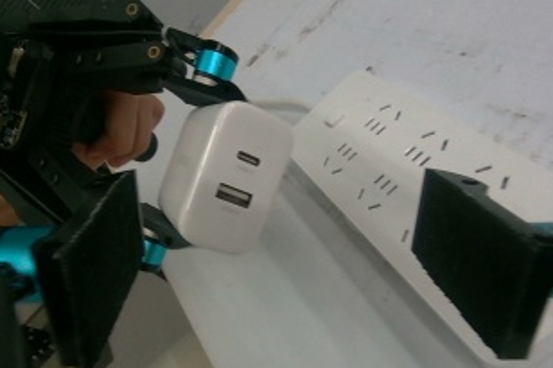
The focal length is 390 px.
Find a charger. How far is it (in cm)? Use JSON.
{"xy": [232, 149], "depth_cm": 14.4}
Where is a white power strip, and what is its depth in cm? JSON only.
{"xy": [372, 135], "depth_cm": 26.3}
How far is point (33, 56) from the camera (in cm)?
16.4
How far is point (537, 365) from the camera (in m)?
0.178
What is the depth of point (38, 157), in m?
0.167
